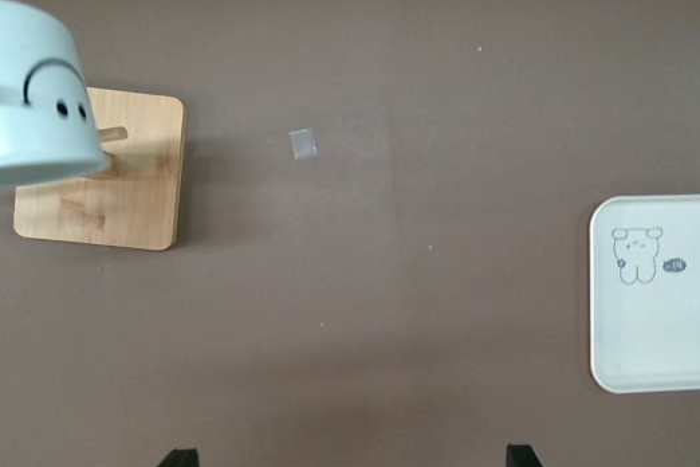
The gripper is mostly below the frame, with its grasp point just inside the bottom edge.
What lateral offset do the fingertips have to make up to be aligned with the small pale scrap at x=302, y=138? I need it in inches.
3.3in to the left, roughly.
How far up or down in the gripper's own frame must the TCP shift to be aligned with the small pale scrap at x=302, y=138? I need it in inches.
Shift 6.3in up.
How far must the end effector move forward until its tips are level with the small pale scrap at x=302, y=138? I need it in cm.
Approximately 40.5cm.
